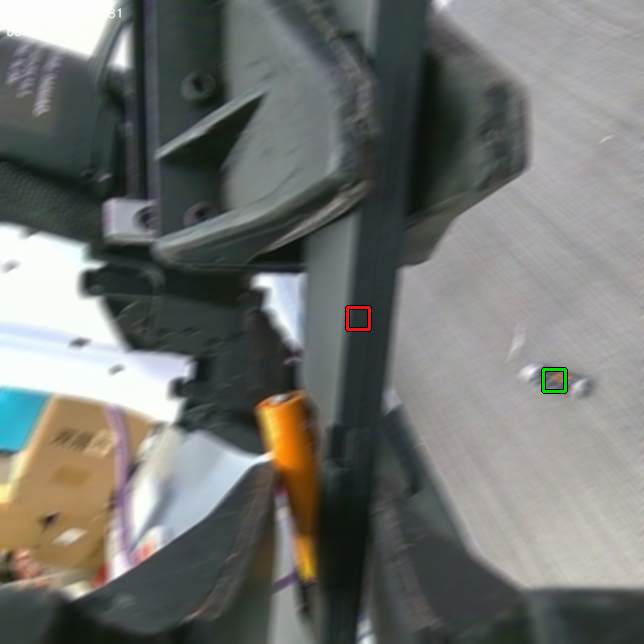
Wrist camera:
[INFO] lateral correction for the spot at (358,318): right: 7 millimetres
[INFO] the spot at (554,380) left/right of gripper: right
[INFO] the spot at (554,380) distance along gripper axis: 152 millimetres
